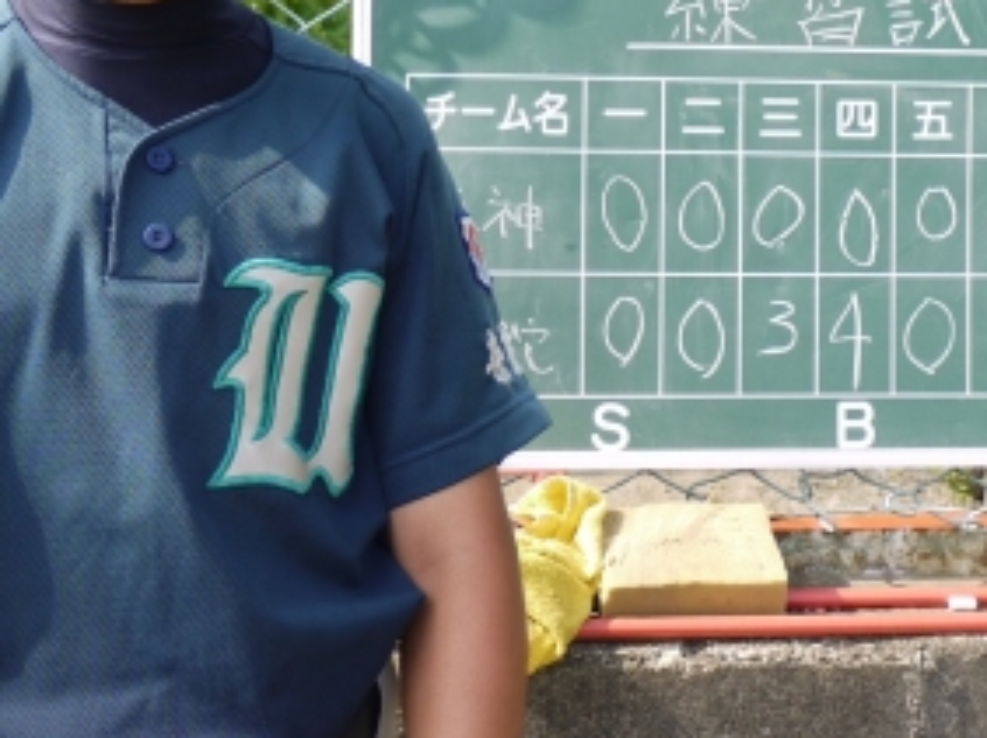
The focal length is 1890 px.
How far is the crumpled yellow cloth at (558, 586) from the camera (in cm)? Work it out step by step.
Edge pixels: (542, 477), (562, 658)
True size ~ 22.6 cm
Size in pixels = sqrt((562 - 542)**2 + (658 - 477)**2) = 182 px
Distance from the camera = focal length * true size / size in pixels = 1890 * 22.6 / 182 = 234.7 cm
